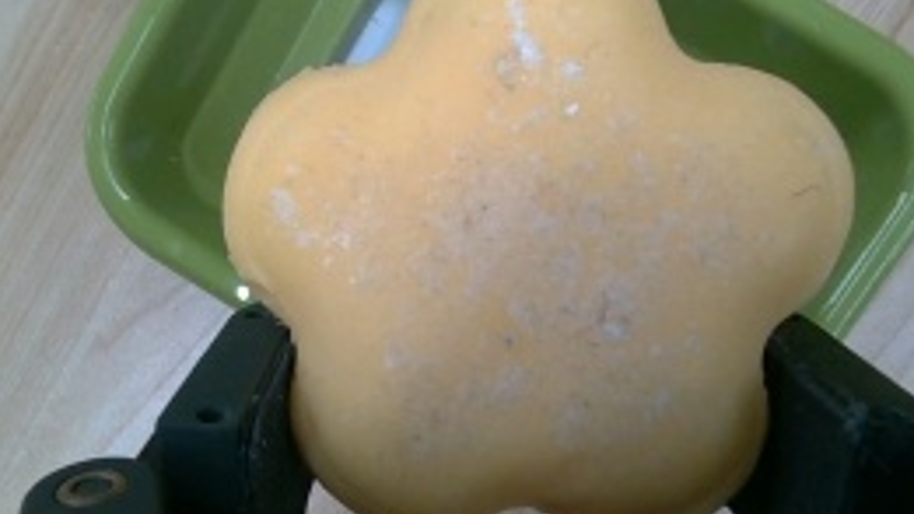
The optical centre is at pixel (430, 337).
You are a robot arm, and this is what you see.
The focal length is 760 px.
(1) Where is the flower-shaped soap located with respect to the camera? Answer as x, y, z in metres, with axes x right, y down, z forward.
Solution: 0.011, -0.014, 0.076
